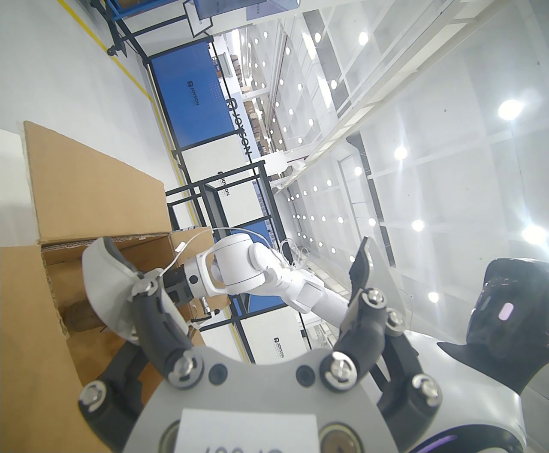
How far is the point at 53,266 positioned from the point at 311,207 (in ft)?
23.585

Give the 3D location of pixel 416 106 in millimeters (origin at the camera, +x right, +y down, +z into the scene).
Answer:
(3310, -2661, 4189)

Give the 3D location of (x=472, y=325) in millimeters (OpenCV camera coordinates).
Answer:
(447, 203, 401)

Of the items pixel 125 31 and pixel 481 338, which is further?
pixel 125 31

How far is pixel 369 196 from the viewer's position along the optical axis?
18.359 feet

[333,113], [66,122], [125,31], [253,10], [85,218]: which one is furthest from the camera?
[333,113]

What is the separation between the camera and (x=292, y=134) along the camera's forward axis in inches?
257.35

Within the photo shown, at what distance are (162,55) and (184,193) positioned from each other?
2114 millimetres

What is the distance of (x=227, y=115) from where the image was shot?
3085mm

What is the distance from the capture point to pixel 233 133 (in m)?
3.118

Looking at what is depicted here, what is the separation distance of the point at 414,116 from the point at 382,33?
1.780 metres

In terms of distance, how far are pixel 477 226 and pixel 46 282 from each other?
5.522 meters

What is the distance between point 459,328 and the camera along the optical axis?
403.2 centimetres

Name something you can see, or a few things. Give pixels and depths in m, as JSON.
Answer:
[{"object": "box", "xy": [86, 193], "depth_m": 0.236}]

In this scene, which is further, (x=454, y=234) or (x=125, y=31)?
(x=454, y=234)

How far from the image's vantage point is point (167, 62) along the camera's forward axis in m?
2.940

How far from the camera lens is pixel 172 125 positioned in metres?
3.032

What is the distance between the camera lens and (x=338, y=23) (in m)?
4.052
